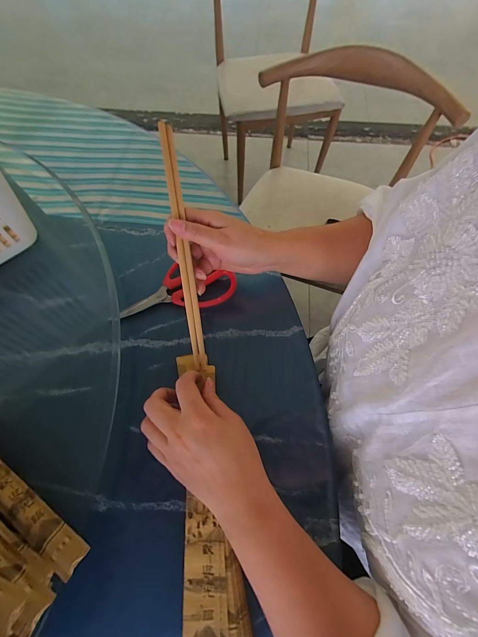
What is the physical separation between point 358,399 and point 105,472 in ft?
0.872

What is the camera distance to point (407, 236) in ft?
0.824

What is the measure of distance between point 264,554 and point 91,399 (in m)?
0.238

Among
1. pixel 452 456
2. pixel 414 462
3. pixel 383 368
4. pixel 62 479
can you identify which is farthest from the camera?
pixel 62 479

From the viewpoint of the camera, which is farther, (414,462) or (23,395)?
(23,395)

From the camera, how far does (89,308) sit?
52.3 cm

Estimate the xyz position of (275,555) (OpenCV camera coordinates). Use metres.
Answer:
(0.027, 0.176, 0.212)

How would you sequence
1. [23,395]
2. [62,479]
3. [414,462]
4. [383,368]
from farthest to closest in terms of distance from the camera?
[23,395], [62,479], [383,368], [414,462]

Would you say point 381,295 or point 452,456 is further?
point 381,295

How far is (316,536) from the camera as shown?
27.8cm

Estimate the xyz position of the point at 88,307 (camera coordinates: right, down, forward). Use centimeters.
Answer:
(-26.8, -1.9, 52.2)

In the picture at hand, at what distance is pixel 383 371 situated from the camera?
243 millimetres

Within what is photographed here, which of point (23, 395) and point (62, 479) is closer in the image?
point (62, 479)

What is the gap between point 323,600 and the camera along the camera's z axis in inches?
7.96

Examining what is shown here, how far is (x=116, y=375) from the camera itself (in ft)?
1.137

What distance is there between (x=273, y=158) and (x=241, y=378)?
2.730ft

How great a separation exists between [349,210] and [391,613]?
0.903 metres

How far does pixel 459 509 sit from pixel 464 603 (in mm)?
47

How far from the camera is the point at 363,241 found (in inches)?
14.70

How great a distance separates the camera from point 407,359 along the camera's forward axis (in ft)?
0.726

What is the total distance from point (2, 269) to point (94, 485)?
0.973 feet

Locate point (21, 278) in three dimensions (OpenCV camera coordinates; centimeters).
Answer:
(-30.1, -5.5, 40.4)

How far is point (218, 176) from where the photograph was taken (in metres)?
1.665
